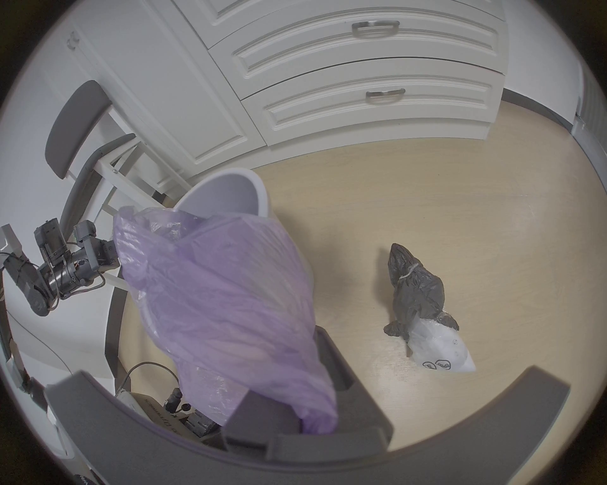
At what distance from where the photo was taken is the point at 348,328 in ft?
0.935

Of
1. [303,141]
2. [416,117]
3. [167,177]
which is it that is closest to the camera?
[416,117]

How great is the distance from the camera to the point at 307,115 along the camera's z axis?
0.414 m

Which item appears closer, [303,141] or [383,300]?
[383,300]

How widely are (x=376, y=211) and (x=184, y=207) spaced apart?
0.396 metres

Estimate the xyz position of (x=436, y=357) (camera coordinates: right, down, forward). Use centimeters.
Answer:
(18.6, 16.0, 15.9)

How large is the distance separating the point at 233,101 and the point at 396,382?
78.6 centimetres

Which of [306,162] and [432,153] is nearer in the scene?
[432,153]

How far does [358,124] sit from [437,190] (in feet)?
0.997

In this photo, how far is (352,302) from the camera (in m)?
0.303

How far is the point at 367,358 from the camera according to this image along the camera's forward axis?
0.814 feet

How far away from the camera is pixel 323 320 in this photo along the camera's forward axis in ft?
1.005

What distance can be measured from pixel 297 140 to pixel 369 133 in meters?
0.241

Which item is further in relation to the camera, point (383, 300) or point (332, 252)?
point (332, 252)

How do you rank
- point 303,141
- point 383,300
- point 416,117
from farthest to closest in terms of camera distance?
point 303,141 → point 416,117 → point 383,300

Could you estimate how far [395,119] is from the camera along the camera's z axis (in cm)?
37.7

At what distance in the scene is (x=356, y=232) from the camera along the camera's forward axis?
1.196 ft

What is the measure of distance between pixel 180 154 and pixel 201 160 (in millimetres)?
107

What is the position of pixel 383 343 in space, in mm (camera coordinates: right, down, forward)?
(144, 183, 251)

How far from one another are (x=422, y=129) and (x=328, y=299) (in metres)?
0.583

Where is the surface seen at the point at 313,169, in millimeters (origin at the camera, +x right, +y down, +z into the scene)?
(32, -243, 510)

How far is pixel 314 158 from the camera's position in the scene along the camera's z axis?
0.532 metres

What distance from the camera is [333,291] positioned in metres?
0.326
